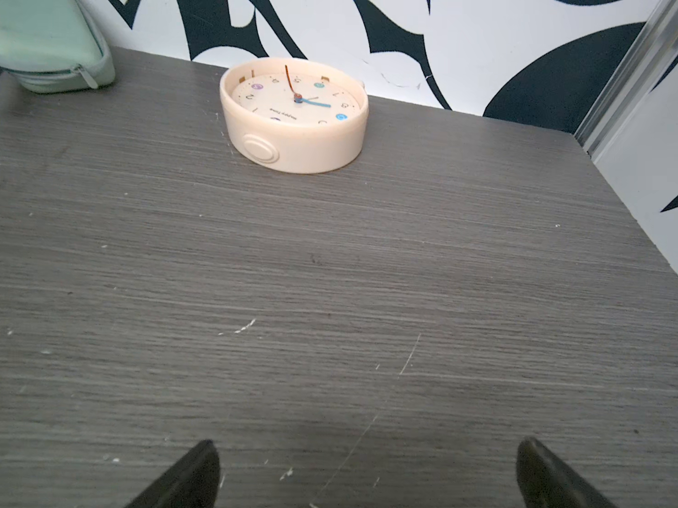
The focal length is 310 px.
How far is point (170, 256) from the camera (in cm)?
18.6
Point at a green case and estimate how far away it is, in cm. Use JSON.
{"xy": [39, 40], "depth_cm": 24.3}
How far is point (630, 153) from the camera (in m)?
0.376
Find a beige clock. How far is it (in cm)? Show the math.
Pixel: (295, 107)
Opposite edges: (224, 113), (366, 118)
Size in the image = √((366 - 224)² + (118 - 113)²) = 142 px
Actual size ≈ 11.0 cm
Distance = focal length × actual size / size in the image = 310 × 11.0 / 142 = 24.0 cm
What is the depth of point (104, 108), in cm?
27.0
